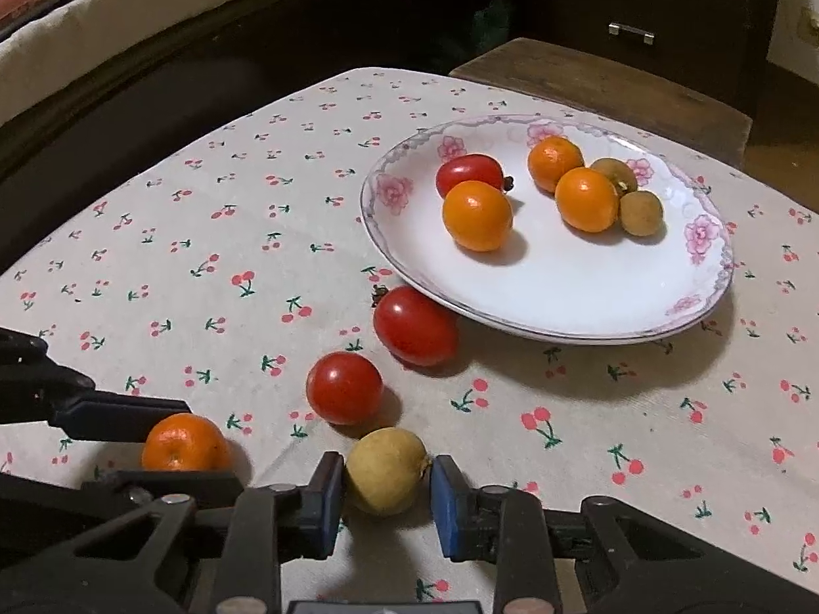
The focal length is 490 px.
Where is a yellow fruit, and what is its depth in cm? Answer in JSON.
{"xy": [385, 471], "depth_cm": 13.8}
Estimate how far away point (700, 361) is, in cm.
19.1
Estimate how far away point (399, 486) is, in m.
0.137
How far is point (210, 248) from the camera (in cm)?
26.6
